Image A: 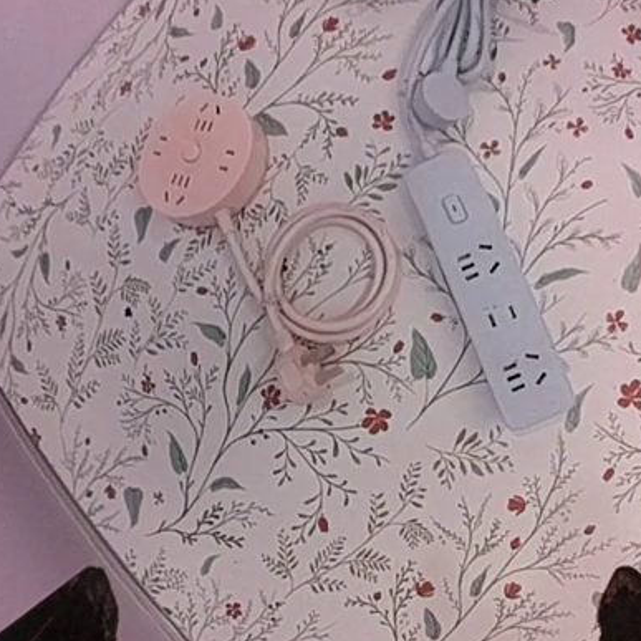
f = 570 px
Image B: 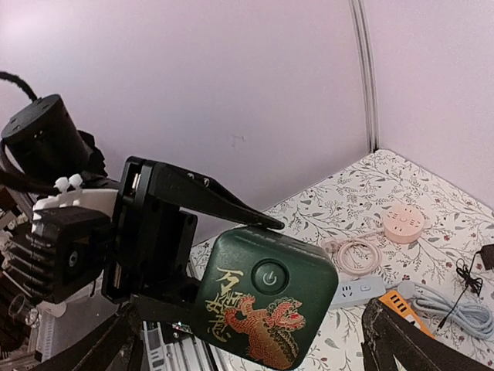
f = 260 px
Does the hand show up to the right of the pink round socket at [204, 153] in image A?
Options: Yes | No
Yes
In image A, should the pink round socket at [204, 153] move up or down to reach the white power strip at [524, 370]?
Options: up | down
down
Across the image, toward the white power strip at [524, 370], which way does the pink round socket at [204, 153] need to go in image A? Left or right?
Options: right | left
right
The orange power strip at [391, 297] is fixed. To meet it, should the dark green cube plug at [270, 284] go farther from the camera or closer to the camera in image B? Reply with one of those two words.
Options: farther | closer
farther
